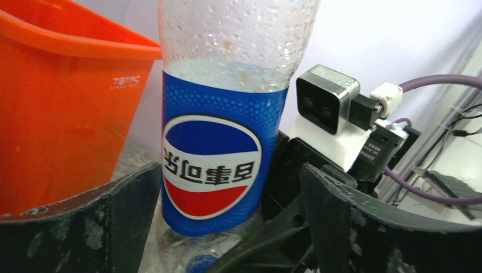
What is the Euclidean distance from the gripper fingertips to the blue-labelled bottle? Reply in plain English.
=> Straight-line range from the fingertips to the blue-labelled bottle: 3.2 inches.
